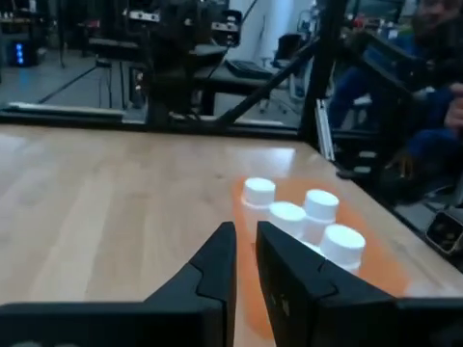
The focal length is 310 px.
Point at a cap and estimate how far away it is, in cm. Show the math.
Position in the image: (320, 200)
Edges: (305, 201), (337, 209)
Size in the image = √((337 − 305)² + (209 − 201)²) = 33 px
Real size ≈ 3.4 cm
Depth = focal length × real size / size in the image = 310 × 3.4 / 33 = 31.9 cm
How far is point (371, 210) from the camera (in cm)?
48.4
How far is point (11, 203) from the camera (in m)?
0.39
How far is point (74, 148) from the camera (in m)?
0.57
